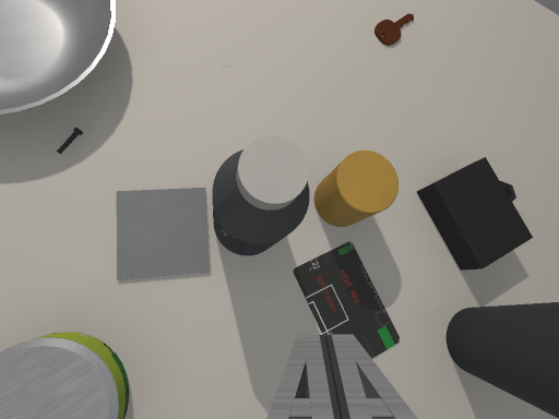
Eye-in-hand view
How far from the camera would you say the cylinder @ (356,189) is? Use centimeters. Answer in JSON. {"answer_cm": 23.2}
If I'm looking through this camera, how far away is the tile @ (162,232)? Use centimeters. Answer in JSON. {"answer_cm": 25.8}
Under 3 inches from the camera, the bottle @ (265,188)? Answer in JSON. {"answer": false}
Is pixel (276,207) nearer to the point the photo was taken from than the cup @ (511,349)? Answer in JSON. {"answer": true}
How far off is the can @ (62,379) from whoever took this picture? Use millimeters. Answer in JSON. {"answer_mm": 200}
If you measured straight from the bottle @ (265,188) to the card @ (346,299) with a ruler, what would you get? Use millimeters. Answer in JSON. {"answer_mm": 160}
